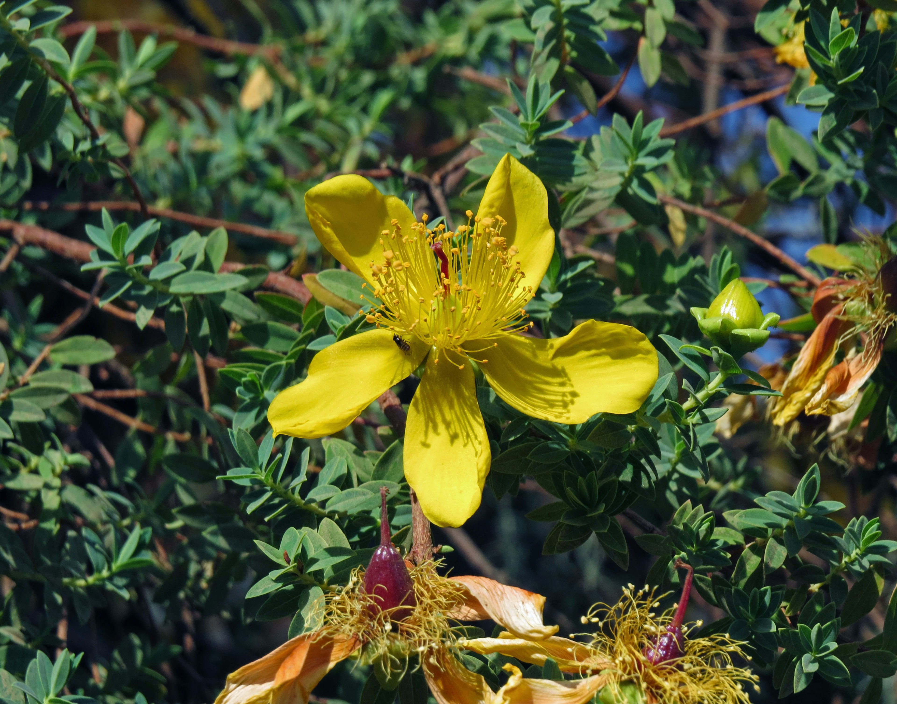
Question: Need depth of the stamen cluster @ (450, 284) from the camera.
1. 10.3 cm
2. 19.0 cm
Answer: 2. 19.0 cm

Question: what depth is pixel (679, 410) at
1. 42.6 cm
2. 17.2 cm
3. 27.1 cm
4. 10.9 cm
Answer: 2. 17.2 cm

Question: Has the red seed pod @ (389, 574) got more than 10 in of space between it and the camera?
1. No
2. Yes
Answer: 1. No

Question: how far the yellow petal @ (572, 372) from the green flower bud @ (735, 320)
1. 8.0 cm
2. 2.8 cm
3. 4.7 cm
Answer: 2. 2.8 cm

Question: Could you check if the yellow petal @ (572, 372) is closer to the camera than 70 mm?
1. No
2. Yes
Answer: 1. No

